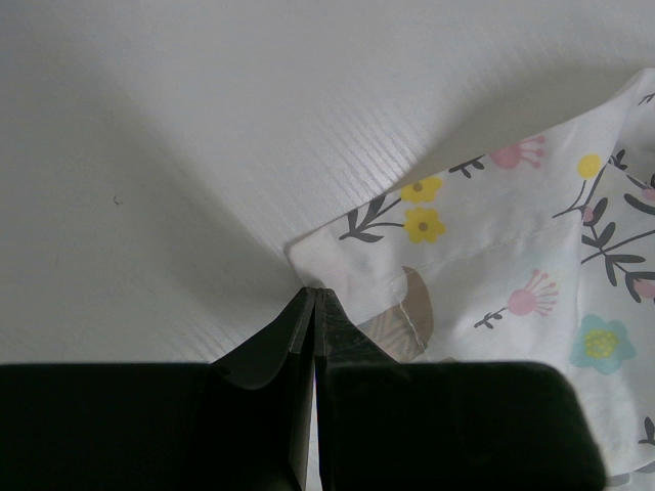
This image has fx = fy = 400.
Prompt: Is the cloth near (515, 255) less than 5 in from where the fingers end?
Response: yes

